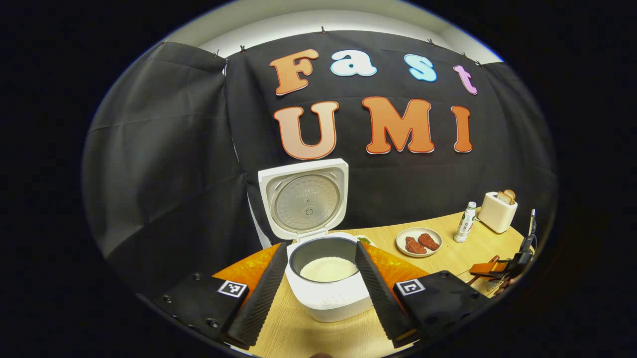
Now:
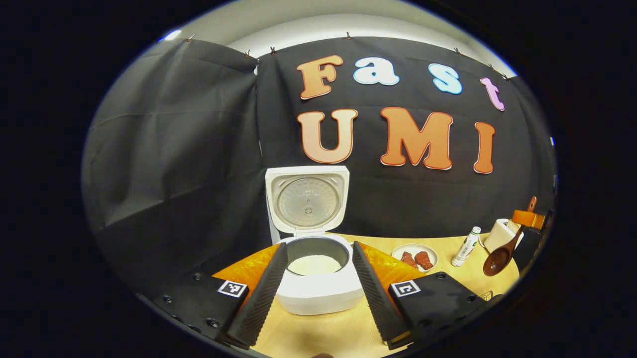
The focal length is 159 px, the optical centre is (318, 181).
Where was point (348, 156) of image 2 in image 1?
[332, 150]
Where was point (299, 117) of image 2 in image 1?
[276, 114]
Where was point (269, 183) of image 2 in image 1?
[264, 187]
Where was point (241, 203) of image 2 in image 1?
[225, 213]
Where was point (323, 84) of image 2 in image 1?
[299, 78]
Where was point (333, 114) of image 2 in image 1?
[313, 108]
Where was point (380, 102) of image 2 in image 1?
[360, 93]
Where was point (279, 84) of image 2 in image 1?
[250, 82]
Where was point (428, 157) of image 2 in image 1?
[412, 142]
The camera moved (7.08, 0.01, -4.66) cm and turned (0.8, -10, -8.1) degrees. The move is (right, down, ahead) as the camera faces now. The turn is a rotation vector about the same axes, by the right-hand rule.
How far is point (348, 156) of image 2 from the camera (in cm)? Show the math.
Same point in image 1: (332, 150)
Lens distortion: small
Corrected for the turn = (332, 150) rotated by (-0.8, 10, 8.1) degrees = (365, 156)
Parallax in x = 365 − 348 = 17 px
Pixels from centre = 365 − 318 = 47 px
Depth = (focal length × move right − pixels from centre × move ahead) ÷ parallax = (159 × 7.08 − 47 × (-4.66)) ÷ 17 = (1125.72 − (-219.02)) ÷ 17 = 1344.74 ÷ 17 = 79.1 cm
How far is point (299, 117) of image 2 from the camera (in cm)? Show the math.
Same point in image 1: (276, 114)
Lens distortion: too large to triangulate
Depth by eye ≈ 85.3 cm
